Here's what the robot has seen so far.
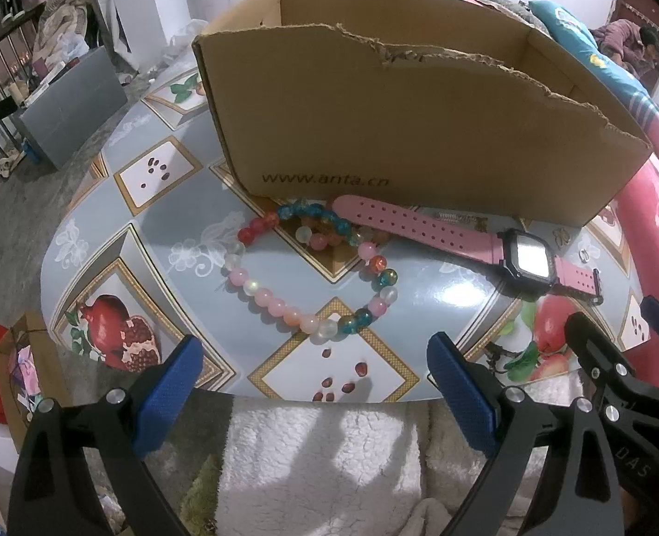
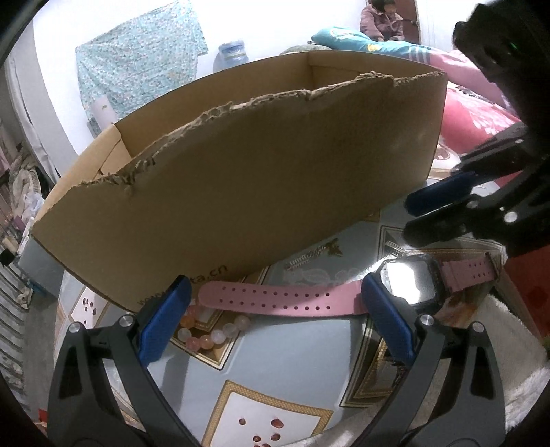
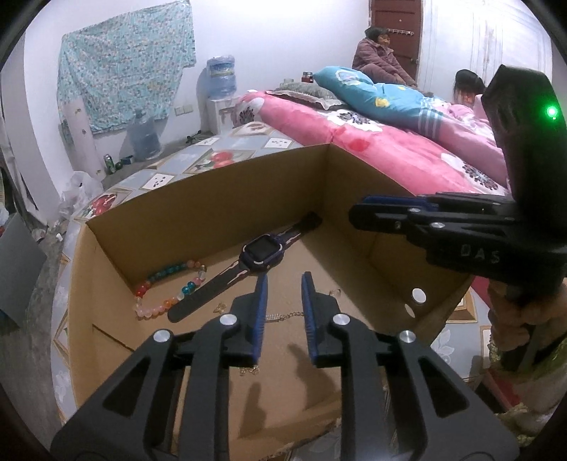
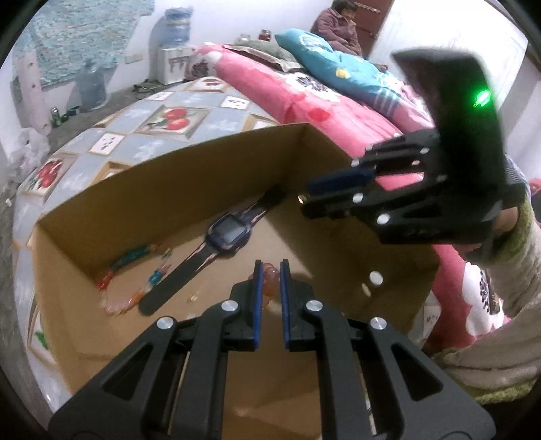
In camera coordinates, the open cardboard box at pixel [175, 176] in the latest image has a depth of 6.5 inches.
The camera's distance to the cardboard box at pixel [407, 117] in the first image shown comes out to 4.6 inches.
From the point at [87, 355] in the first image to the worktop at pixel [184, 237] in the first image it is 4.9 inches.
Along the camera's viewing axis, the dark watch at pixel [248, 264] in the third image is 9.7 inches out.
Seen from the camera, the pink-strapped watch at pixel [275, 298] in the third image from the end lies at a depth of 4.9 inches.
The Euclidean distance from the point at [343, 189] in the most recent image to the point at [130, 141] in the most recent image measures 14.4 inches.
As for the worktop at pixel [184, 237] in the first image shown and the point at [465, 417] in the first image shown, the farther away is the worktop at pixel [184, 237] in the first image shown.
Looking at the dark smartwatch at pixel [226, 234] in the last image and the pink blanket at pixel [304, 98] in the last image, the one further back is the pink blanket.
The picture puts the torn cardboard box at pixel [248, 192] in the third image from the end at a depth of 3.8 inches.
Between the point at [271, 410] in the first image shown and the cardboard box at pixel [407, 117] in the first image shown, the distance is 7.0 inches.
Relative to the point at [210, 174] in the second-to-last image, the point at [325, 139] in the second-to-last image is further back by 11.7 inches.
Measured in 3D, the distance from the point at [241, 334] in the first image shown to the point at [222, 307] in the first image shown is 0.7 inches.
